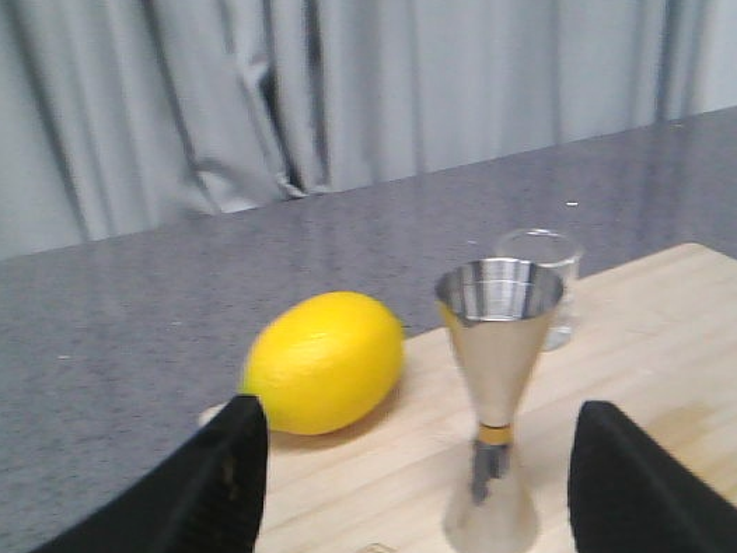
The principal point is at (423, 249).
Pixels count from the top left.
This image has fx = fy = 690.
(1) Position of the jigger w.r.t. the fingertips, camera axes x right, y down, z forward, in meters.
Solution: (0.028, -0.013, 0.148)
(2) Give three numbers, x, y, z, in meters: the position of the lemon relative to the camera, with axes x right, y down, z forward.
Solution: (-0.047, 0.053, 0.327)
